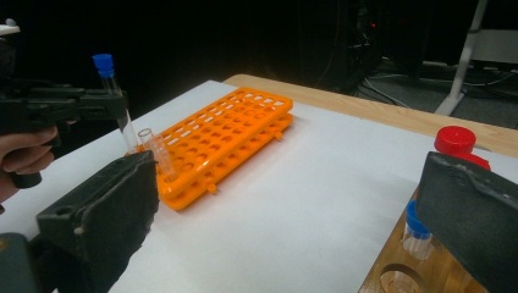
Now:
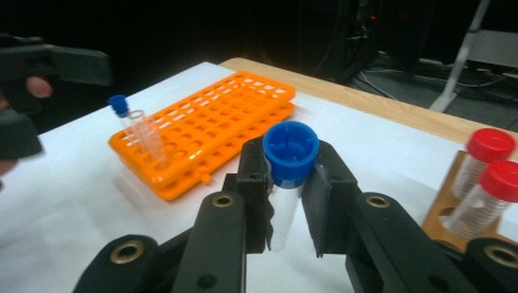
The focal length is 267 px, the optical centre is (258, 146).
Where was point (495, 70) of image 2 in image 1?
[501, 67]
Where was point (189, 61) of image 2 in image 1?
[196, 80]
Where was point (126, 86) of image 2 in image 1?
[136, 108]
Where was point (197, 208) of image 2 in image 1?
[205, 217]
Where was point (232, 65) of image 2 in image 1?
[235, 81]
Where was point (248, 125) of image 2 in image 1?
[249, 136]
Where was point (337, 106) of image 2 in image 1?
[335, 114]
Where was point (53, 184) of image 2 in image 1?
hidden
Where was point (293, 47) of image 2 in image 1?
[296, 59]
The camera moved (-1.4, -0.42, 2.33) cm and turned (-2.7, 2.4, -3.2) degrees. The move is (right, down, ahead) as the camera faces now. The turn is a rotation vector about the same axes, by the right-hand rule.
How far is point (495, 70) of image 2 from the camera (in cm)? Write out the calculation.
In image 1: (501, 67)
Lens distortion: small
With the camera's turn undone = (501, 67) rotated by (2.7, -2.4, 3.2) degrees = (489, 69)
Disparity in x = 489 − 495 = -6 px, too small to triangulate
Depth by eye ≈ 163.3 cm
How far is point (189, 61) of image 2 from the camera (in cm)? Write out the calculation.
In image 1: (196, 80)
Lens distortion: small
With the camera's turn undone = (196, 80) rotated by (2.7, -2.4, 3.2) degrees = (187, 62)
Disparity in x = 187 − 189 = -2 px, too small to triangulate
Depth by eye ≈ 133.3 cm
